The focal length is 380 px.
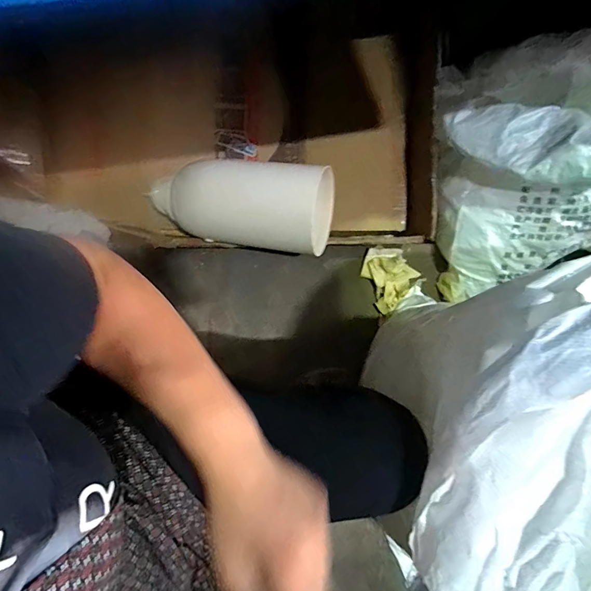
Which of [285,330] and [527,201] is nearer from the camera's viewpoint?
[527,201]

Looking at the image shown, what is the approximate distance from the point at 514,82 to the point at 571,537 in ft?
2.495

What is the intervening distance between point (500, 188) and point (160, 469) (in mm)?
732

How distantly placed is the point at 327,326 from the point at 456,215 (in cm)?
35.5

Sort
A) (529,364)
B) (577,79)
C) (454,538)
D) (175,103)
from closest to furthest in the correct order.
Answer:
(529,364)
(454,538)
(577,79)
(175,103)

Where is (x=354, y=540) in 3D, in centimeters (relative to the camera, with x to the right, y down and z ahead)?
(11.3, 46.9, 73.6)

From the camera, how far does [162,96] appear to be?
2.555ft

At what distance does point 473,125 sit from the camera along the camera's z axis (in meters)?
0.677

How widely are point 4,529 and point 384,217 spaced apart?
0.774 meters

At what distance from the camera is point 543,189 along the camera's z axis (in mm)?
680

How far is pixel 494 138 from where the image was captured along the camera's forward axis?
0.660 metres

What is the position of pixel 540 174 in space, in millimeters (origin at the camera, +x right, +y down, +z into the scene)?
(391, -194, 614)

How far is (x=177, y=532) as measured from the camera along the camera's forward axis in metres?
0.357

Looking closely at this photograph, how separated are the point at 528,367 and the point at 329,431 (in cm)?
19.0

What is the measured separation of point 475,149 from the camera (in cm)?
68.5

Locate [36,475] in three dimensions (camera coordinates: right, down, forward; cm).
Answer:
(-14.0, 9.7, 20.8)

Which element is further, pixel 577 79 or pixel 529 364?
pixel 577 79

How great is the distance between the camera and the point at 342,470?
37.2cm

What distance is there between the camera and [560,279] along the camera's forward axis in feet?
1.057

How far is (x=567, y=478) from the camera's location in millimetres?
286

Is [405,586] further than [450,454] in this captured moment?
Yes

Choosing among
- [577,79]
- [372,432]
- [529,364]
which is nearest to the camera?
[529,364]

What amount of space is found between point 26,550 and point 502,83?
93.1cm
